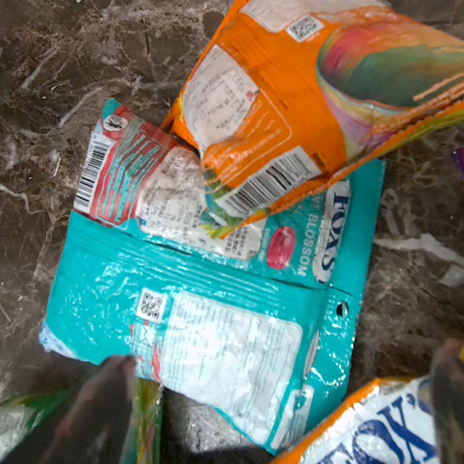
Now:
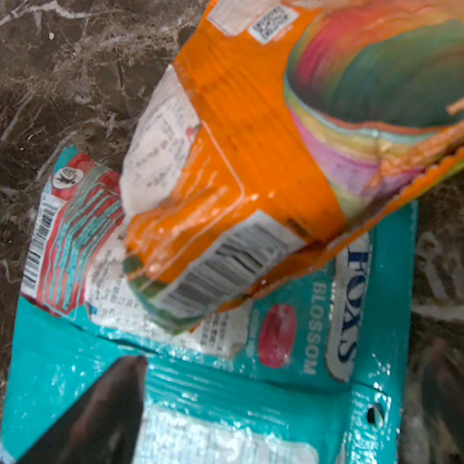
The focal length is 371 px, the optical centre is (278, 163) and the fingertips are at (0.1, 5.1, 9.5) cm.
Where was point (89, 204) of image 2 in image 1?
[135, 145]
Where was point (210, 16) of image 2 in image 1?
[246, 11]
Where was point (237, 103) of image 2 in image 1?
[285, 79]
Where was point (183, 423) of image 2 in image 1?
[207, 304]
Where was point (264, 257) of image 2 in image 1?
[293, 179]
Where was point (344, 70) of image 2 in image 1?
[355, 67]
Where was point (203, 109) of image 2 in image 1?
[258, 81]
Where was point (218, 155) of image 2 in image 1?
[274, 110]
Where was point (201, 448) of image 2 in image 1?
[220, 322]
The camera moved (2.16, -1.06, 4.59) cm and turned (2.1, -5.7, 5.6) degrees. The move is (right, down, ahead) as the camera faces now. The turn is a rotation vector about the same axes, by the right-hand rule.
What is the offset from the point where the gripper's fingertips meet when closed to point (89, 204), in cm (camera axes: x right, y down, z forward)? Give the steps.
Match in image 1: (135, 145)
Lens distortion: small
Without the rotation = (135, 145) rotated by (-2.1, 5.7, -5.6) degrees = (176, 171)
Parallax in x = 176 - 89 = 87 px
Pixels from centre = 176 - 278 = -102 px
Depth = (focal length * move right - pixels from centre * move ahead) / parallax = (371 * 2.16 - (-102) * 4.59) / 87 = (801.36 - (-468.18)) / 87 = 1269.54 / 87 = 14.6 cm
Right of the camera = (x - centre x) * depth / focal length = (89 - 278) * 14.6 / 371 = -7.4 cm
Down from the camera = (y - centre y) * depth / focal length = (204 - 163) * 14.6 / 371 = 1.6 cm
Offset = (right, down, depth) - fingertips = (-7.4, 1.6, 14.6) - (0.1, 5.1, 9.5) = (-7.5, -3.5, 5.1) cm
Between the fingers? no
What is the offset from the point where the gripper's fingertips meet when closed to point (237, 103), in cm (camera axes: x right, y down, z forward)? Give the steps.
Match in image 1: (285, 79)
Lens distortion: small
Without the rotation = (285, 79) rotated by (-2.1, 5.7, -5.6) degrees = (314, 91)
Parallax in x = 314 - 237 = 77 px
Pixels from centre = 314 - 278 = 36 px
Depth = (focal length * move right - pixels from centre * move ahead) / parallax = (371 * 2.16 - 36 * 4.59) / 77 = (801.36 - 165.24) / 77 = 636.12 / 77 = 8.3 cm
Right of the camera = (x - centre x) * depth / focal length = (237 - 278) * 8.3 / 371 = -0.9 cm
Down from the camera = (y - centre y) * depth / focal length = (103 - 163) * 8.3 / 371 = -1.3 cm
Offset = (right, down, depth) - fingertips = (-0.9, -1.3, 8.3) - (0.1, 5.1, 9.5) = (-1.0, -6.4, -1.2) cm
Between the fingers? no
